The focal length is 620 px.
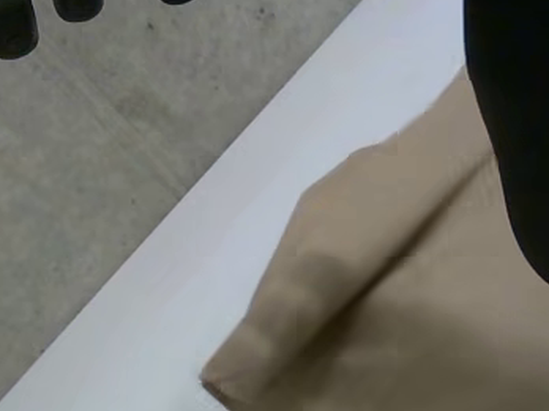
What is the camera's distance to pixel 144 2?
653 millimetres

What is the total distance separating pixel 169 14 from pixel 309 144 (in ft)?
0.81

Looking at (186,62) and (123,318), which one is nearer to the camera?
(123,318)

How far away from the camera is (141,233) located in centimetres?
66.4

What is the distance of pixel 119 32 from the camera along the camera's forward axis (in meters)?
0.64

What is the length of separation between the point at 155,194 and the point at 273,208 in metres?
0.22

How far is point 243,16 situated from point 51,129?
0.832ft

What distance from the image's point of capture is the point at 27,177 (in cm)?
60.3

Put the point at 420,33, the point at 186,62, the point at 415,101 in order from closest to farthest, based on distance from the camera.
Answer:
the point at 415,101, the point at 420,33, the point at 186,62

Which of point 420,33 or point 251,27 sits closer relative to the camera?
point 420,33

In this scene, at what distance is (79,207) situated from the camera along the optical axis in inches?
24.83

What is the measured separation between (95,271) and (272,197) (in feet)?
0.80

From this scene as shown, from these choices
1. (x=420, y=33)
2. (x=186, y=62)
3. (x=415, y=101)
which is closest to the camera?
(x=415, y=101)

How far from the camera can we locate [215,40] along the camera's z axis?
69.5 cm

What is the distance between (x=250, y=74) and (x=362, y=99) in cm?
22.1

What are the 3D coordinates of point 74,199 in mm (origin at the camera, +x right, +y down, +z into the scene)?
(-208, -7, 628)

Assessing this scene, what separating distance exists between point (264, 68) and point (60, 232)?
11.71 inches

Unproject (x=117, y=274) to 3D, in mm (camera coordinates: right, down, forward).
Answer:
(-167, 74, 641)

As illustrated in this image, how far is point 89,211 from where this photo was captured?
636mm

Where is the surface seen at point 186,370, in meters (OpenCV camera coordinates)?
(-0.056, 0.106, 0.389)

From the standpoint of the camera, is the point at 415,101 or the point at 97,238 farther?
the point at 97,238

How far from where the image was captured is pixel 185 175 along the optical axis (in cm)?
68.6

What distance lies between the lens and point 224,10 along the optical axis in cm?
69.9
